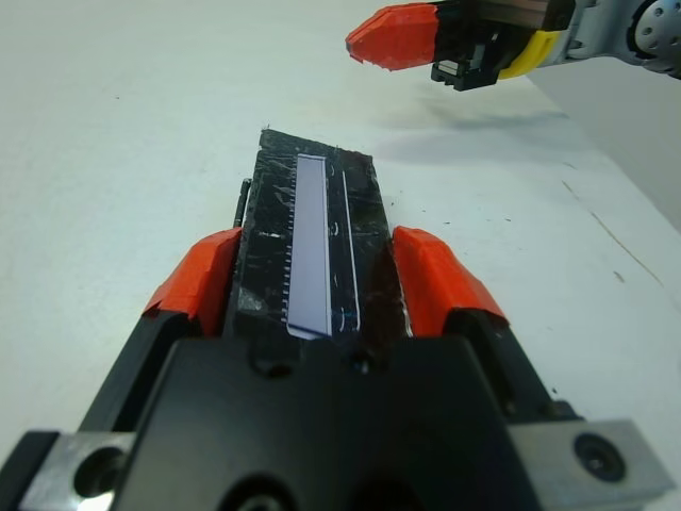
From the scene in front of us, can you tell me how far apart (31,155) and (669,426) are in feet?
1.066

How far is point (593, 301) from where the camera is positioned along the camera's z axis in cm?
14.9

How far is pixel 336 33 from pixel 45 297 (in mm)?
385

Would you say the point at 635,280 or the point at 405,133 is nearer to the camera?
the point at 635,280

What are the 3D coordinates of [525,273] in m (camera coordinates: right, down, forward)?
(0.100, 0.002, 0.157)

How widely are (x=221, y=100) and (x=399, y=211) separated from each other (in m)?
0.161

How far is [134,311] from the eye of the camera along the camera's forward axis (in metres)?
0.124

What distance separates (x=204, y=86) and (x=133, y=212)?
0.145m

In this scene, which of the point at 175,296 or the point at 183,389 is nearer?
the point at 183,389

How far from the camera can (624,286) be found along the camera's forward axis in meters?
0.156

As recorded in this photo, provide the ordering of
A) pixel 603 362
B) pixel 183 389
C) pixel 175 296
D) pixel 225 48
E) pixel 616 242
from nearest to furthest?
1. pixel 183 389
2. pixel 175 296
3. pixel 603 362
4. pixel 616 242
5. pixel 225 48

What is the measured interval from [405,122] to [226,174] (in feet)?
0.473

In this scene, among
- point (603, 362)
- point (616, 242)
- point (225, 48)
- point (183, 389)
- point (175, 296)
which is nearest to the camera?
point (183, 389)

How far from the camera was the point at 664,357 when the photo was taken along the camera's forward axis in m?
0.132

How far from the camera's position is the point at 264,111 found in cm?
23.3

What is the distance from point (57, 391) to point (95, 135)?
16.0 centimetres

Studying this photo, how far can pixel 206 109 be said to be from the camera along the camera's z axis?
0.226 m

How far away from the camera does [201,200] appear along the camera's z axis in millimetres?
168

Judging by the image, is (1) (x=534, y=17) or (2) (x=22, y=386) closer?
(2) (x=22, y=386)

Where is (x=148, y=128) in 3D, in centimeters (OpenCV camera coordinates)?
(-11.1, -9.0, 20.4)

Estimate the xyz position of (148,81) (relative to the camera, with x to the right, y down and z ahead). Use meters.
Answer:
(-0.133, -0.144, 0.245)

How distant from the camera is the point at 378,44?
0.172 meters

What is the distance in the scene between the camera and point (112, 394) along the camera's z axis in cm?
6.1
